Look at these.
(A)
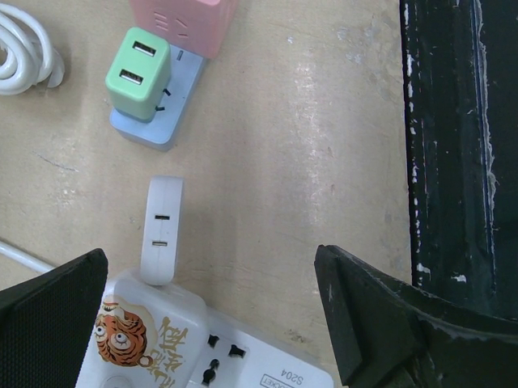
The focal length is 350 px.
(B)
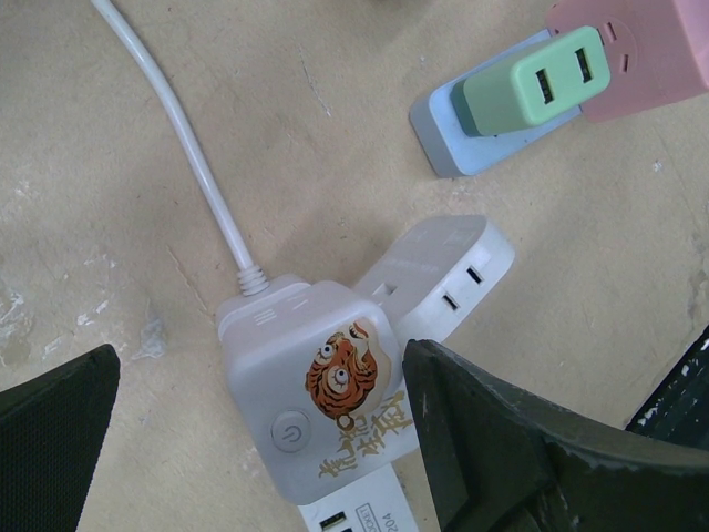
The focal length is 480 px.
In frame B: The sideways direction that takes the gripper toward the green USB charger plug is right.
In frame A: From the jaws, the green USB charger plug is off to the left as seen in the photo.
